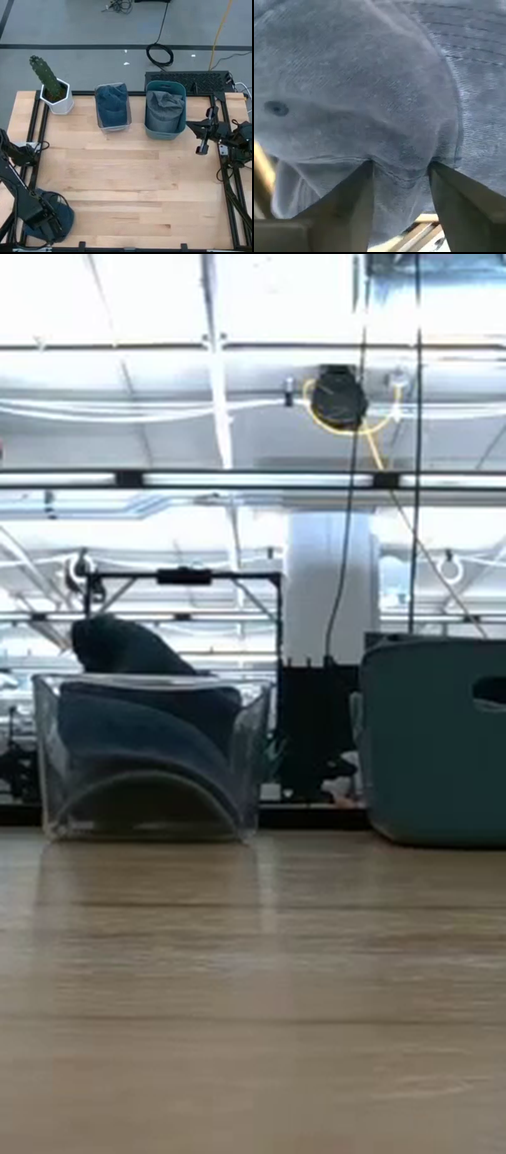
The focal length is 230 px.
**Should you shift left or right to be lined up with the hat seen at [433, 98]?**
Right, judging by the image.

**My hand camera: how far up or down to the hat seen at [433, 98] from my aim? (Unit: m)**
Just 0.034 m up.

